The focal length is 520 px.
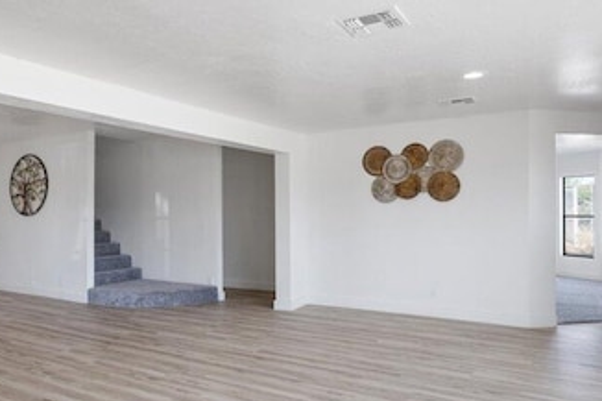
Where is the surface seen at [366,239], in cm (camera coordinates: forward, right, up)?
(719, 81, -52)

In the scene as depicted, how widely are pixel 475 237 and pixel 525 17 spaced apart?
3.84m

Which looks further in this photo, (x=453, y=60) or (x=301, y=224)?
(x=301, y=224)

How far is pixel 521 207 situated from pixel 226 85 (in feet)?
12.5

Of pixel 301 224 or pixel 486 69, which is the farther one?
pixel 301 224

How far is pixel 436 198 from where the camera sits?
6.77 metres

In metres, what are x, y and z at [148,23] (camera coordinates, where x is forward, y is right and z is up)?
(2.83, -0.86, 0.99)

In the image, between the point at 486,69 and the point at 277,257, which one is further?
the point at 277,257

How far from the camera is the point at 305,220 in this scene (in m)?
7.47

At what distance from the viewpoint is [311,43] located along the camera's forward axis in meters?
3.38

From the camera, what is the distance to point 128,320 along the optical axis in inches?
241

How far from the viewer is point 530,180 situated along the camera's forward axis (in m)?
6.38

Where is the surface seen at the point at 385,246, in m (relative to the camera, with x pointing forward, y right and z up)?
(7.07, 1.02, -0.60)

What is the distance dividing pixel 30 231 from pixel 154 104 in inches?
182

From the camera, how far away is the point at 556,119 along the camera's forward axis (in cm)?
648

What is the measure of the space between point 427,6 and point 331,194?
4.63 m

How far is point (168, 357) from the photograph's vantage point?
464 centimetres

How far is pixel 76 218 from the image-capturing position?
24.0 ft

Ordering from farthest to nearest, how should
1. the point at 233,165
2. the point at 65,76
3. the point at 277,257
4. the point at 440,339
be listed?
1. the point at 233,165
2. the point at 277,257
3. the point at 440,339
4. the point at 65,76

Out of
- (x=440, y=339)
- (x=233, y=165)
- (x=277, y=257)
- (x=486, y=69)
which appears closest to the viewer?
(x=486, y=69)

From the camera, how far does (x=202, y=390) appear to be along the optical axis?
3788mm

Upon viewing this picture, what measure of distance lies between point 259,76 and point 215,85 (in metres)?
0.45

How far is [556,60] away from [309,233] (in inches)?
160
